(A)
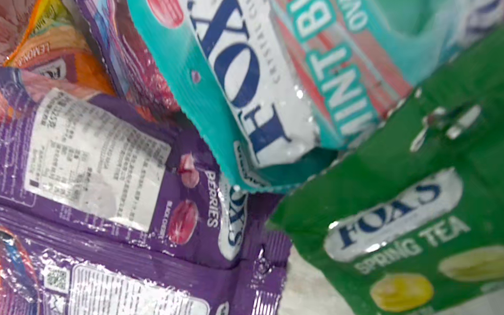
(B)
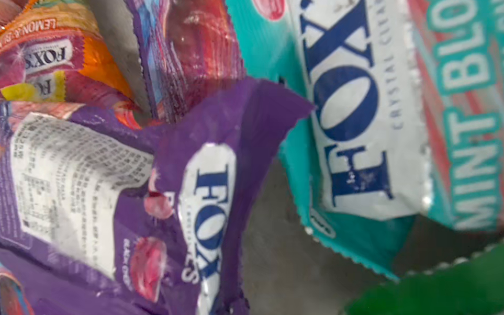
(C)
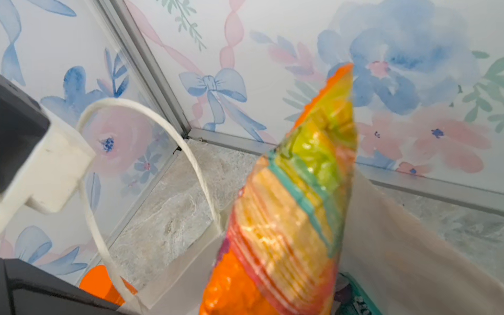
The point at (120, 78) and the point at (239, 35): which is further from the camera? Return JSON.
{"estimate": "point at (120, 78)"}

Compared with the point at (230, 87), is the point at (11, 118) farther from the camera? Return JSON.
{"estimate": false}

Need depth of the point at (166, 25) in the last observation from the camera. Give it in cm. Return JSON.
{"estimate_cm": 55.7}

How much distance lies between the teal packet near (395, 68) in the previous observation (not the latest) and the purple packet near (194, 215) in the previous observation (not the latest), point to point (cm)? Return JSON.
{"estimate_cm": 6.8}

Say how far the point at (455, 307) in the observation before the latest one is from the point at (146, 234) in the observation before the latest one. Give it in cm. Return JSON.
{"estimate_cm": 9.3}

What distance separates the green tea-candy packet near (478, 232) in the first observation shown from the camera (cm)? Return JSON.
{"estimate_cm": 10.3}

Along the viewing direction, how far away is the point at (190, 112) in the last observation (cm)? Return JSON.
{"estimate_cm": 70.1}

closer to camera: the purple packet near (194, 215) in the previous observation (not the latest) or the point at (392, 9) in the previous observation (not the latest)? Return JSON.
{"estimate": "purple packet near (194, 215) in the previous observation (not the latest)"}

